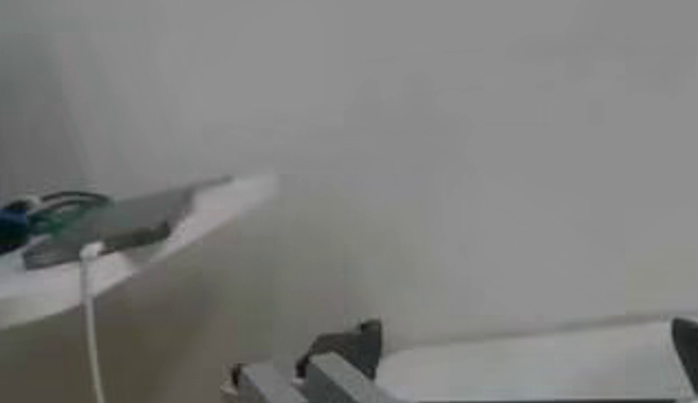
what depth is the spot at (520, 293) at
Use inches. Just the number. 28.6
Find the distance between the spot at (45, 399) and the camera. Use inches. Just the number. 37.7
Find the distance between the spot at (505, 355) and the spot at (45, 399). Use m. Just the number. 0.578
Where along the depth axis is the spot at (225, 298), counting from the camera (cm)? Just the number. 84.0
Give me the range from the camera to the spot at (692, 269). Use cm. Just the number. 66.4
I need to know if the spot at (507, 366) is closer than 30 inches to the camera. yes
